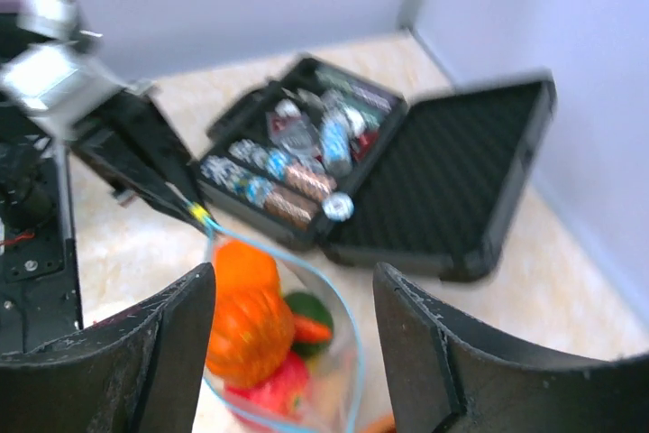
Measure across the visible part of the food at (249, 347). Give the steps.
Physical span ≈ 8.4 cm
Opposite edges: (242, 388), (260, 290)
Span in pixels = √((260 - 242)² + (388 - 290)²) = 100 px
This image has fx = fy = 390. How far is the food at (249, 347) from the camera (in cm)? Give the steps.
Distance from the camera = focal length × physical span / span in pixels = 390 × 8.4 / 100 = 32.8 cm
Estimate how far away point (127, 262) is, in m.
0.53
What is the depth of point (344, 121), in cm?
59.6
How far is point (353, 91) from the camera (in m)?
0.64
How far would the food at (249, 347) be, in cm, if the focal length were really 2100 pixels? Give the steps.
Distance from the camera = focal length × physical span / span in pixels = 2100 × 8.4 / 100 = 176.4 cm
